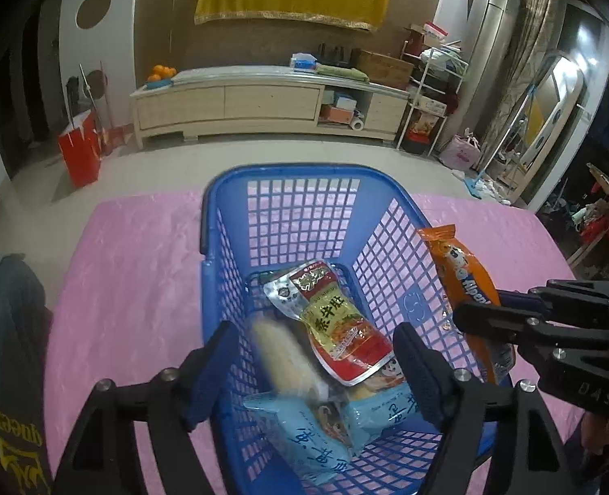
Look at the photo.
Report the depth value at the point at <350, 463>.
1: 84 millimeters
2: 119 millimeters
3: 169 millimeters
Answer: 2
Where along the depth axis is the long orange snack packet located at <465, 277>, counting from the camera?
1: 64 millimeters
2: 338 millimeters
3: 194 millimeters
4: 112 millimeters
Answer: 4
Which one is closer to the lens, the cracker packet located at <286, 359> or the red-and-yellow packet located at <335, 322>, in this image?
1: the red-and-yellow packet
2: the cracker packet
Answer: 2
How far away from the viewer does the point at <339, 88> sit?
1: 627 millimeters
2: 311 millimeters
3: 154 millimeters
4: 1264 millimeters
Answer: 4
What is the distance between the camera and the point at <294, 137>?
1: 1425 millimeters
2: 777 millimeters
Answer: 1
